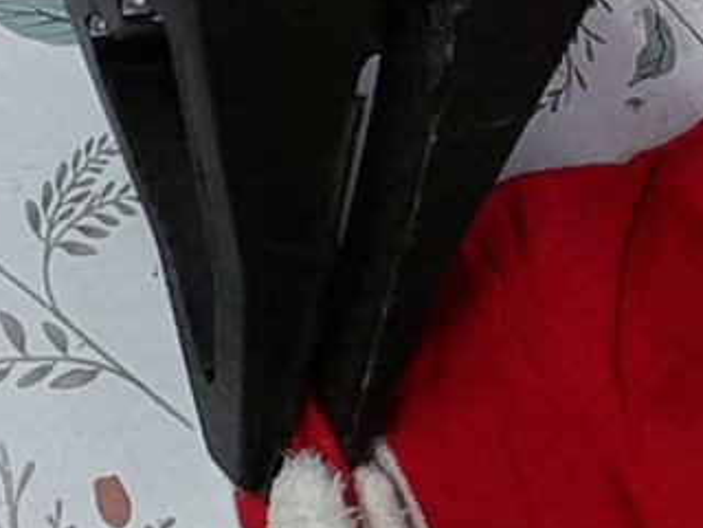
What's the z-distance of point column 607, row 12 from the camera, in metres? 0.161
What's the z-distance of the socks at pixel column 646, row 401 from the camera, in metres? 0.109
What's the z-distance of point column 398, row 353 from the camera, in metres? 0.093
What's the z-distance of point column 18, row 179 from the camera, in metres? 0.131
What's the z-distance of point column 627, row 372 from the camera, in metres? 0.111
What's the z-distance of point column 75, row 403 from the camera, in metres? 0.115
